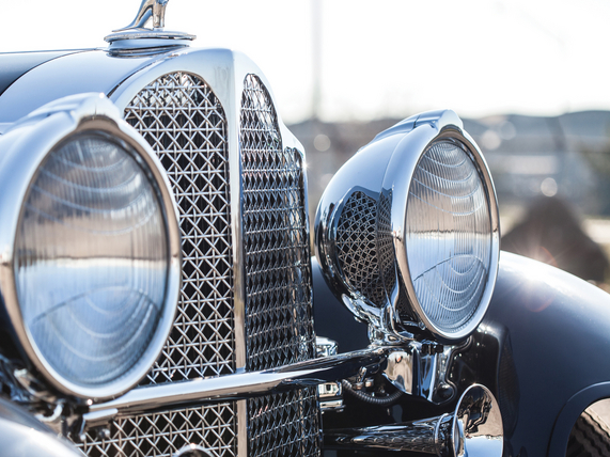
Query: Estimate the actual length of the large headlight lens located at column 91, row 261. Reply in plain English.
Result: Probably 0.244 meters.
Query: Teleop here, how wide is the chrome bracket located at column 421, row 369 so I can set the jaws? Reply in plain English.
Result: Maybe 0.096 meters.
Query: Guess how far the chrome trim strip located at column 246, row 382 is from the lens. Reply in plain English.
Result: I'd say 1.236 meters.
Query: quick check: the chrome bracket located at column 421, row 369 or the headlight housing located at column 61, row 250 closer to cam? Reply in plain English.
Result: The headlight housing is closer.
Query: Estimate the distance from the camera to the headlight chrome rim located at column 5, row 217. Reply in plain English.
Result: About 0.973 meters.
